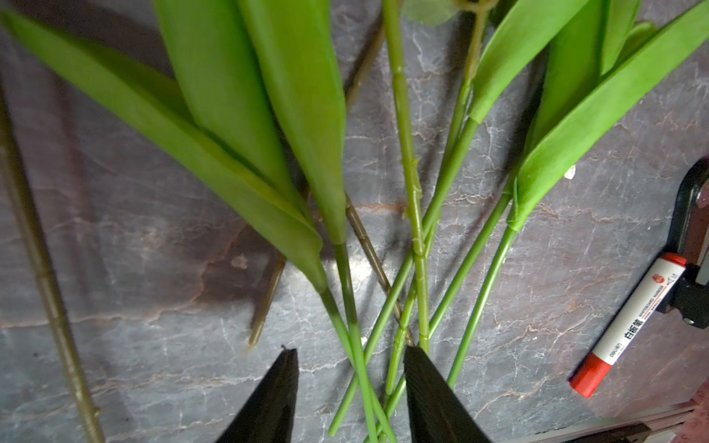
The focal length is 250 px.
Question: Up-down offset from the TCP line to the thorned stem near <407, 153>, per the wrist camera, in centimeters? Leave out the unit. Positive means up.
Answer: 6.7

Question: How far do I shift left or right to line up with the thorned stem near <407, 153>, in centimeters? Leave out the unit. Use signs: + is right.
Answer: 2.0

Question: How far forward until the jaws are level with the thorned stem near <407, 153>, in centimeters? Leave out the unit.
Answer: 2.9

